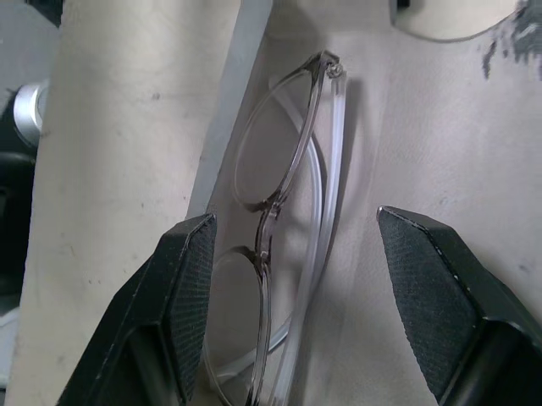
- Distance between point (x=168, y=39) and point (x=411, y=199) please
[mm] Reply in plain English.
- 128mm or so.
- Distance between point (x=184, y=324) and point (x=313, y=80) please
[mm] Reply in plain English.
- 90mm or so.
- Distance between point (x=302, y=298) and point (x=339, y=26) please
[mm] Reply in plain English.
- 100mm or so.
